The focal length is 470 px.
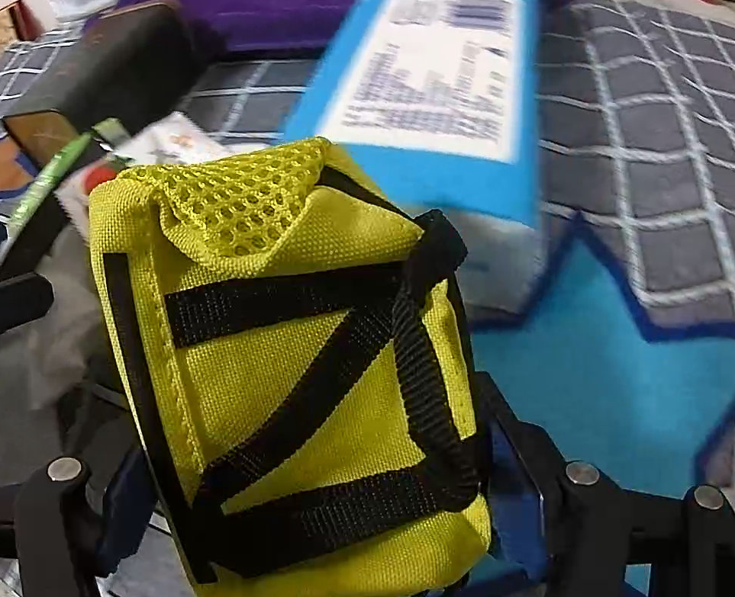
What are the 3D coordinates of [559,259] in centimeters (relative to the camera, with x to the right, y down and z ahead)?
(7.6, -1.4, 17.5)

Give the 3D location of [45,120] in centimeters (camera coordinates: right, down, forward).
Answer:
(-17.3, -9.4, 19.7)

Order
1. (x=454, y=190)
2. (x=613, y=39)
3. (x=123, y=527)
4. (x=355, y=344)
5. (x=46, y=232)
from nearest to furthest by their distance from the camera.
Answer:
(x=123, y=527), (x=355, y=344), (x=454, y=190), (x=46, y=232), (x=613, y=39)

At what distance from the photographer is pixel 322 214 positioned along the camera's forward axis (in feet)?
0.281

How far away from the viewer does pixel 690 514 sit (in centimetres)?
6.4

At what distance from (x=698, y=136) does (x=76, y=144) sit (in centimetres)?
30.3

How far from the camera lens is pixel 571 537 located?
0.206ft

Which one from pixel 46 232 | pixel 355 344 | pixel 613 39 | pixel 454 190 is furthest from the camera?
pixel 613 39

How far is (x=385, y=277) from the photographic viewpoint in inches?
3.72

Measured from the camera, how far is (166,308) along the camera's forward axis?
8.0 cm

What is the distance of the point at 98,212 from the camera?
78 millimetres

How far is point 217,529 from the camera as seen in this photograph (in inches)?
3.25

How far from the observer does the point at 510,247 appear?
13.4 cm

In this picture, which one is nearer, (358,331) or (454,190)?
(358,331)

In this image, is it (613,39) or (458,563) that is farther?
(613,39)

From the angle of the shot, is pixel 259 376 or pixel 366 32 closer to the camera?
pixel 259 376

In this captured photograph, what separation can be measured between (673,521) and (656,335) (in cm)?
10.1

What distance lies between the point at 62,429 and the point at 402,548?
154mm

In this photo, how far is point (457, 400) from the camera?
9.3cm

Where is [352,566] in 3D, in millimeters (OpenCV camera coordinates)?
(-2, 55, 84)

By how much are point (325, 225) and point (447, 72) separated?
10.3cm

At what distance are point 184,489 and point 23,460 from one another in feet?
0.449

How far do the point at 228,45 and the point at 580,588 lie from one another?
326 mm
